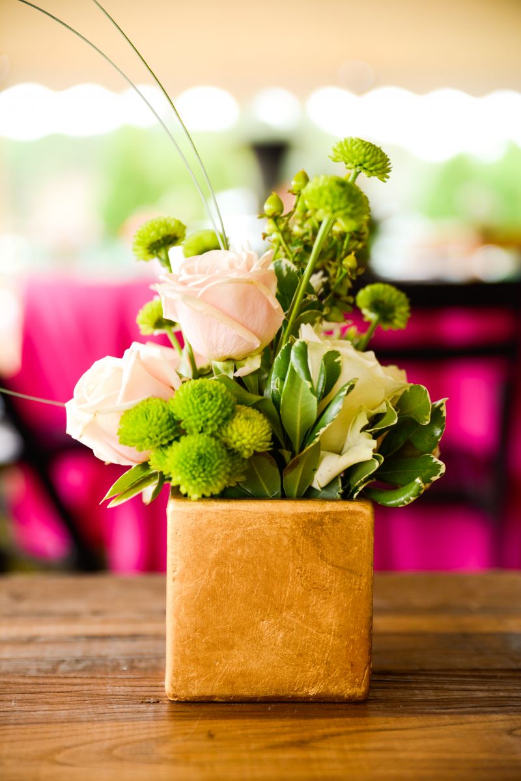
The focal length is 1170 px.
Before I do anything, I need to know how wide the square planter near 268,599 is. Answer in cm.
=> Roughly 10.1 centimeters.
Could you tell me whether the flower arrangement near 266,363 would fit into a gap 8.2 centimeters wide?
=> no
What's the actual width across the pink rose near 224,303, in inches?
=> roughly 2.4 inches
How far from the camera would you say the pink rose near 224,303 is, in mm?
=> Depth: 549 millimeters.
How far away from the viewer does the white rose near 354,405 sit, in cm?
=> It's roughly 59.2 centimeters from the lens.
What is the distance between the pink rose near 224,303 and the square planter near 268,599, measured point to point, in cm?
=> Straight line: 15.2 centimeters.
